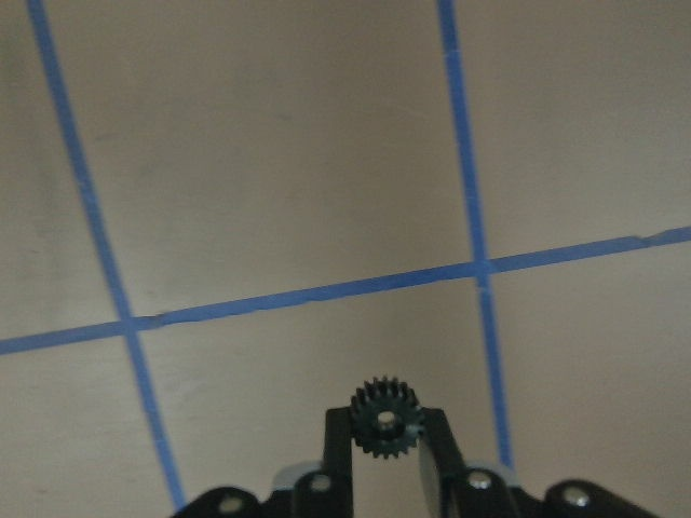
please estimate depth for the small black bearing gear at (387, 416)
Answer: approx. 15.4cm
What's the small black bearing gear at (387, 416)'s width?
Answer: approx. 2.1cm
